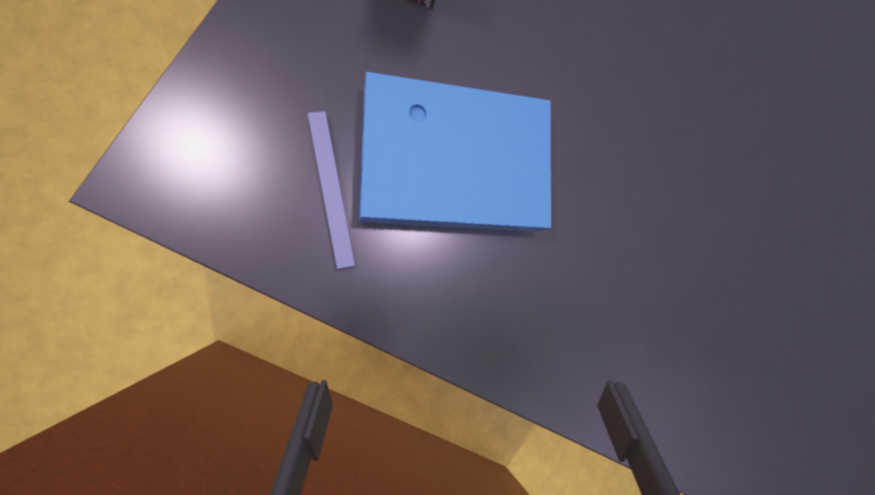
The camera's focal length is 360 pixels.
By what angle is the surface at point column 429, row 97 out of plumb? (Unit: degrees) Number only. 90
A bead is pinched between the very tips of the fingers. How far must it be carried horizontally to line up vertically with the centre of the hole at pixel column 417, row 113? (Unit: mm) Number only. 199
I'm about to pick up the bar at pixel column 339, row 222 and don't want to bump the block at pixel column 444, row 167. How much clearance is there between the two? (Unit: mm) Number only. 13
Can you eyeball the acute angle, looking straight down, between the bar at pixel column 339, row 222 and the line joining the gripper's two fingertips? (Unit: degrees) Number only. 78
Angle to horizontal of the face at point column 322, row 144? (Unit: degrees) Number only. 0
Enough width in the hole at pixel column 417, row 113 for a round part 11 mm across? Yes
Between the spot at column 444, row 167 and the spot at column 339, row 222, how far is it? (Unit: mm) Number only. 114
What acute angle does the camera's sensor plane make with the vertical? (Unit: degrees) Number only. 75
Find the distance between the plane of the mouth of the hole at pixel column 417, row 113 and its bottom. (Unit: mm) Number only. 6
